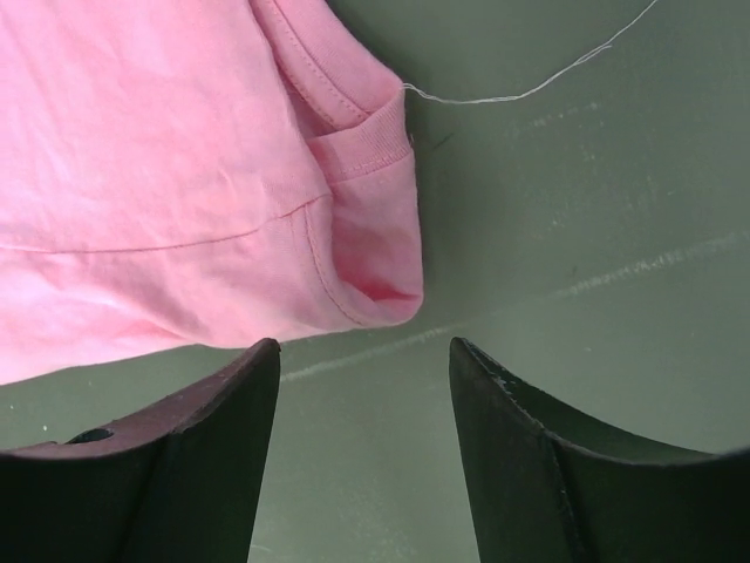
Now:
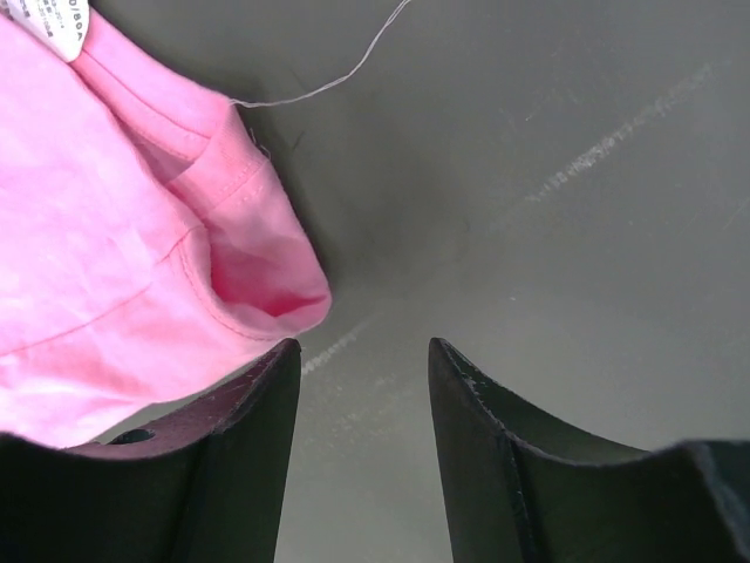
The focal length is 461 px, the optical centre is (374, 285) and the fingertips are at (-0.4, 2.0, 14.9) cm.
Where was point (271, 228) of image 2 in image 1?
[393, 218]
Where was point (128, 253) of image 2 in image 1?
[238, 196]
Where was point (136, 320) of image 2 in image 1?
[221, 262]
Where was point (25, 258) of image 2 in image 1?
[117, 163]
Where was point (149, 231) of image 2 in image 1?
[276, 184]
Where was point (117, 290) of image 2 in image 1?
[208, 226]
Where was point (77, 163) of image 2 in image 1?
[214, 89]
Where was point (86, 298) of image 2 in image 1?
[169, 223]
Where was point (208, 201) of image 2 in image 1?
[341, 171]
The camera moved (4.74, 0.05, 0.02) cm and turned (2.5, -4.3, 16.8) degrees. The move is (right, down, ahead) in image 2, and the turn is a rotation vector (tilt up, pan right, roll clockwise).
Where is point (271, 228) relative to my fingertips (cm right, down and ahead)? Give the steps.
Same point in image 1: (393, 218)
Lens distortion: small
Without the rotation = (393, 218) rotated by (-2.5, 4.3, -16.8) degrees = (410, 230)
Parallax in x = 410 - 271 = 139 px
Pixels from centre = 410 - 374 = 36 px
Depth = (focal length * move right - pixels from centre * move ahead) / parallax = (461 * 4.74 - 36 * 0.02) / 139 = (2185.14 - 0.72) / 139 = 2184.42 / 139 = 15.7 cm
Right of the camera = (x - centre x) * depth / focal length = (271 - 374) * 15.7 / 461 = -3.5 cm
Down from the camera = (y - centre y) * depth / focal length = (228 - 285) * 15.7 / 461 = -1.9 cm
From the fingertips = (right, down, depth) - fingertips = (-3.5, -1.9, 15.7) - (-0.4, 2.0, 14.9) = (-3.1, -3.9, 0.8) cm
Between the fingers? no
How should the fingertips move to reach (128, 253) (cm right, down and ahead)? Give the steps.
Same point in image 1: (238, 196)
Lens distortion: small
Without the rotation = (238, 196) rotated by (-2.5, 4.3, -16.8) degrees = (259, 255)
Parallax in x = 259 - 128 = 131 px
Pixels from centre = 259 - 374 = -115 px
Depth = (focal length * move right - pixels from centre * move ahead) / parallax = (461 * 4.74 - (-115) * 0.02) / 131 = (2185.14 - (-2.3)) / 131 = 2187.44 / 131 = 16.7 cm
Right of the camera = (x - centre x) * depth / focal length = (128 - 374) * 16.7 / 461 = -8.9 cm
Down from the camera = (y - centre y) * depth / focal length = (253 - 285) * 16.7 / 461 = -1.2 cm
From the fingertips = (right, down, depth) - fingertips = (-8.9, -1.2, 16.7) - (-0.4, 2.0, 14.9) = (-8.5, -3.2, 1.8) cm
Between the fingers? no
